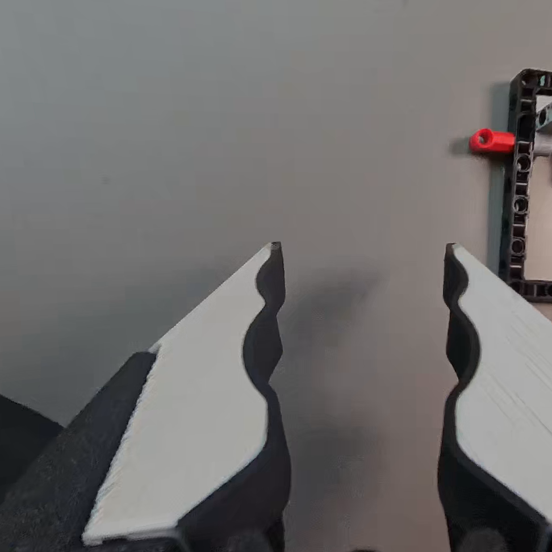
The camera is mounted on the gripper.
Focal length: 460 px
Q: Distance from camera: which is greater, the surface at <124, 116> or the surface at <231, 467>?
a) the surface at <231, 467>
b) the surface at <124, 116>
A: b
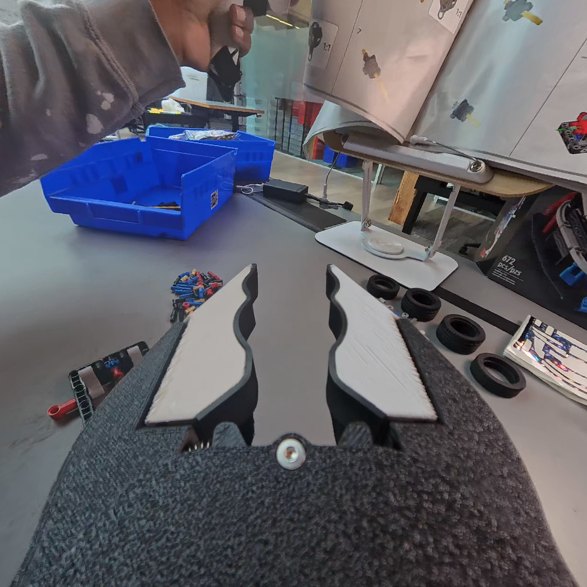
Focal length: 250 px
Q: Distance from camera: which is greater, the surface at <451, 208> or the surface at <393, 468>?
a) the surface at <393, 468>
b) the surface at <451, 208>
A: b
